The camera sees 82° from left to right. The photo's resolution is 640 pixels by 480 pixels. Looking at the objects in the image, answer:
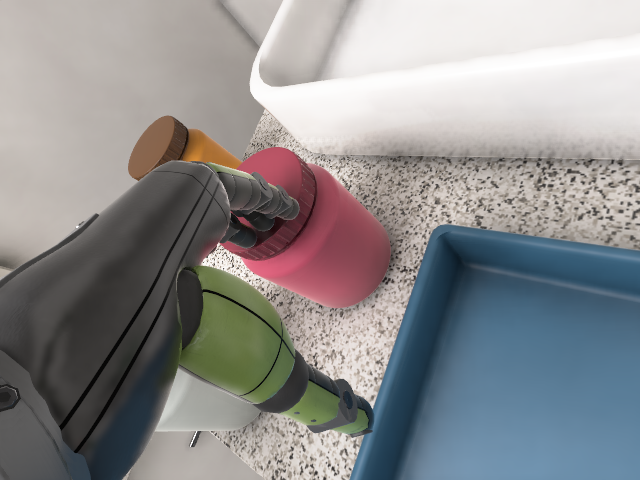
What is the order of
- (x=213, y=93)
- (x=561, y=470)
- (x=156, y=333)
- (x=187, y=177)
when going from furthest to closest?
1. (x=213, y=93)
2. (x=561, y=470)
3. (x=187, y=177)
4. (x=156, y=333)

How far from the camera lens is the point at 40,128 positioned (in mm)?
756

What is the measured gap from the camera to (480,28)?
1.137 feet

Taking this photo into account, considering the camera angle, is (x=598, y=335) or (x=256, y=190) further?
(x=598, y=335)

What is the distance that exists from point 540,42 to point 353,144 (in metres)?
0.177

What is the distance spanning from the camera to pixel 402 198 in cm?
34.3

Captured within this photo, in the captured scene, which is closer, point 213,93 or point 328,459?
point 328,459

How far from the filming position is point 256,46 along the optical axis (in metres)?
1.120

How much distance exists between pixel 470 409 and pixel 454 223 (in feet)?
0.463

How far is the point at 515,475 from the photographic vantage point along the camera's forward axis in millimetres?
215

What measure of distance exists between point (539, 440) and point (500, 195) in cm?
17.2

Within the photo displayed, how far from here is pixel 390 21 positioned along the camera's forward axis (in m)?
0.425

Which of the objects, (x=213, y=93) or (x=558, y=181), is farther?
(x=213, y=93)

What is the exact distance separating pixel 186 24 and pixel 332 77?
71.6 cm

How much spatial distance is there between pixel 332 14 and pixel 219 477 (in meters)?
0.890

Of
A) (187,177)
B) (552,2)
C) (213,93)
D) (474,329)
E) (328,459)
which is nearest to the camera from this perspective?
(187,177)

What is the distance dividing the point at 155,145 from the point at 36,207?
0.581m

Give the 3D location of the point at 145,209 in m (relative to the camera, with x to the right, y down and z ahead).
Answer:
(-0.048, -0.008, 0.101)

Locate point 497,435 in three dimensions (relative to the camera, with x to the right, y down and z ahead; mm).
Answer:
(110, 121, 227)

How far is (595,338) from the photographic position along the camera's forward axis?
21.9 centimetres

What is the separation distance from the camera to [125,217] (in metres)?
0.097

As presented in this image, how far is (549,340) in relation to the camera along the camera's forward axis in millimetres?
231

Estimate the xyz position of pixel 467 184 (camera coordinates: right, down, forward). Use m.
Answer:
(0.125, -0.047, 0.312)
